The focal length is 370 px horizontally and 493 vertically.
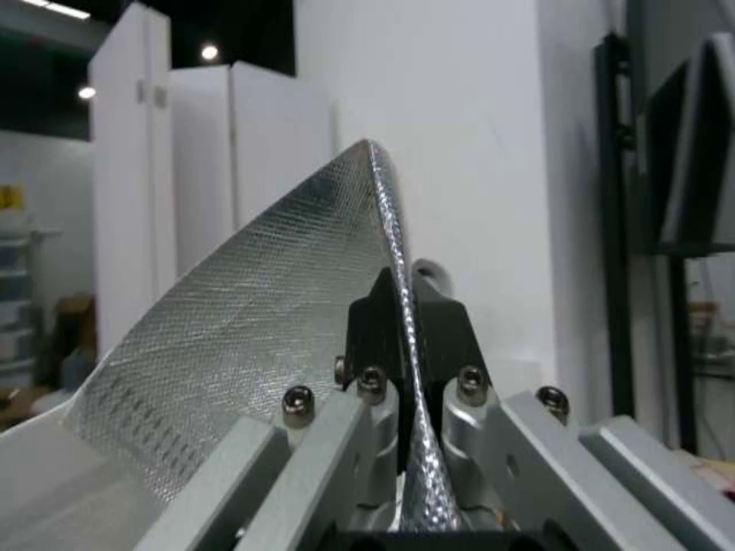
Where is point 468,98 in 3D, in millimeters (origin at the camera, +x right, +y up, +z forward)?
(273, 373, 1015)

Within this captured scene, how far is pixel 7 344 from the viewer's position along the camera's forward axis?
274.2cm

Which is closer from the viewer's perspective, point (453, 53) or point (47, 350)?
point (453, 53)

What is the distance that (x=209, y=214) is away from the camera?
127.4 centimetres

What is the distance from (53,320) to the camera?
329.0 centimetres

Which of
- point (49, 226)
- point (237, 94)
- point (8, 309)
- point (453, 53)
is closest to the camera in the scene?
point (453, 53)

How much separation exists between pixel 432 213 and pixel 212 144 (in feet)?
2.581

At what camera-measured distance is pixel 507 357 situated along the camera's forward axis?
939 mm

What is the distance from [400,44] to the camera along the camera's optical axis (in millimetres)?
1218

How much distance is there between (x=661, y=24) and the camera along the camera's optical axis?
2.715ft

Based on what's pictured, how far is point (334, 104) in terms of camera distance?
1536 millimetres

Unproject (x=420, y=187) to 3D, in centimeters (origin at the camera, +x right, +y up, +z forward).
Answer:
(16.1, 21.5, 116.6)

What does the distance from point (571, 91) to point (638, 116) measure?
7.83 inches

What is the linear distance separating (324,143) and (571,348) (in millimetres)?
1061

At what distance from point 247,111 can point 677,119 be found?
1276 millimetres

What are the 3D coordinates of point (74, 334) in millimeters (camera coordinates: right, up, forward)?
(-2687, -377, 3353)

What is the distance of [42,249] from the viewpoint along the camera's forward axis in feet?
10.703

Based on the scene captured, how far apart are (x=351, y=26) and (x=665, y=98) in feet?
3.418

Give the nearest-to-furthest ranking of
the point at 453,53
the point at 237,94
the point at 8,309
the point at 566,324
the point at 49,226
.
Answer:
the point at 566,324 → the point at 453,53 → the point at 237,94 → the point at 8,309 → the point at 49,226

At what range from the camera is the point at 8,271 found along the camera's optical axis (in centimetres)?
277.0

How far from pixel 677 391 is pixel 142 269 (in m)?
1.684

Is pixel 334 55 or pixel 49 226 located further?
pixel 49 226

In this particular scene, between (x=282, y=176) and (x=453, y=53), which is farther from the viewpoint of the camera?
(x=282, y=176)
